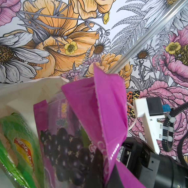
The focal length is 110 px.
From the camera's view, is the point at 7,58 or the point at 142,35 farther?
the point at 142,35

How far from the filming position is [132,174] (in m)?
0.08

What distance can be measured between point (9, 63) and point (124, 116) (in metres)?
0.50

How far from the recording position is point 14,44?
1.270 ft

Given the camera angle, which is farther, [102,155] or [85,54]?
[85,54]

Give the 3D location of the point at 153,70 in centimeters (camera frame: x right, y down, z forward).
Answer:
(32.6, -12.4, 57.8)

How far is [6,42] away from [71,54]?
0.23 m

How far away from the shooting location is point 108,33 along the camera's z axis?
497mm

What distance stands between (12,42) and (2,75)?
0.16m

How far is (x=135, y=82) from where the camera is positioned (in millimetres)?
648

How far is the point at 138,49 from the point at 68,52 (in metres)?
0.41

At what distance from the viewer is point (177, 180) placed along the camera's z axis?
157 millimetres

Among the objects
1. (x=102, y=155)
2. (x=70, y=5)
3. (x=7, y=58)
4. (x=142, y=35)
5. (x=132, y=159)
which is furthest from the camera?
(x=142, y=35)

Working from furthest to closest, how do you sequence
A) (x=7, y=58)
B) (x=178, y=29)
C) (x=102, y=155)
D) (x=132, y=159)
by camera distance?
1. (x=178, y=29)
2. (x=7, y=58)
3. (x=132, y=159)
4. (x=102, y=155)

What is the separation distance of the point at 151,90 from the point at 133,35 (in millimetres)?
294

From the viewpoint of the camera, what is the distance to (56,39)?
16.78 inches

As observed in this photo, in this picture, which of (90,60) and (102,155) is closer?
(102,155)

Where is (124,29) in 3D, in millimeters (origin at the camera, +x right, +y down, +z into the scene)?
(148, -291, 509)

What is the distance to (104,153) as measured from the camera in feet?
0.23

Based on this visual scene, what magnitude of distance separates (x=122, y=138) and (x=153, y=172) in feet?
0.37

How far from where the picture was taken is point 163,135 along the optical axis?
19.1 cm

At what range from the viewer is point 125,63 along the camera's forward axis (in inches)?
27.16

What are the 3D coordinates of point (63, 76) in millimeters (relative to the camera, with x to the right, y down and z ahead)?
(-161, -91, 615)
